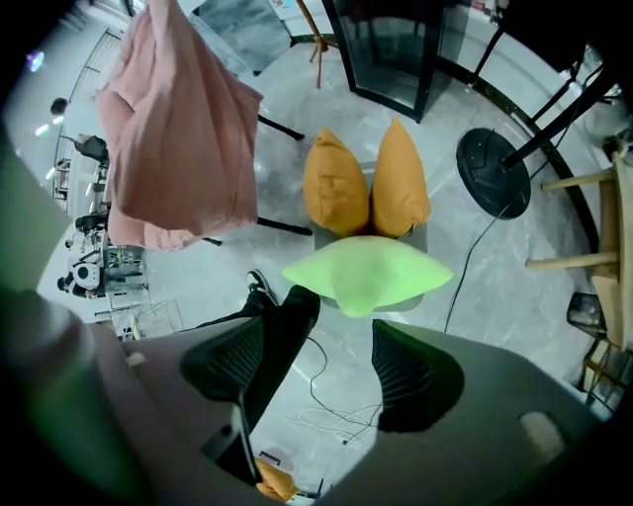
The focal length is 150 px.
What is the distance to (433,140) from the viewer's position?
0.454m

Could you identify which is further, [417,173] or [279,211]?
[279,211]

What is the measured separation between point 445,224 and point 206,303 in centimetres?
145.1

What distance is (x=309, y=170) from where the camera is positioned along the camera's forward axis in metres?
0.240

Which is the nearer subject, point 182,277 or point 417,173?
point 417,173

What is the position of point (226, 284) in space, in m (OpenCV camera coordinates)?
(-0.540, 0.222, 0.808)

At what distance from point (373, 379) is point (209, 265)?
1176mm

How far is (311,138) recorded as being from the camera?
2.064ft

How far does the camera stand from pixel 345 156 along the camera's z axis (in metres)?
0.239

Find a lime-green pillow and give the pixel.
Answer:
(370, 275)

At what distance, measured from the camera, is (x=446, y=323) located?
450mm

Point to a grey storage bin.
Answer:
(422, 235)

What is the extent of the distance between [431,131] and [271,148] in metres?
0.788

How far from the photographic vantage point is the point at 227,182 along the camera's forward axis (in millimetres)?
302

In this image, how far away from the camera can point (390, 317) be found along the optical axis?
0.537 metres

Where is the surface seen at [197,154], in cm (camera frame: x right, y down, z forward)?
(-23.4, -18.4, 21.7)

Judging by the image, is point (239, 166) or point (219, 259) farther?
point (219, 259)

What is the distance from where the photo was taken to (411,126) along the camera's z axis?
479 mm

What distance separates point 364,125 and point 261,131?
1.925ft
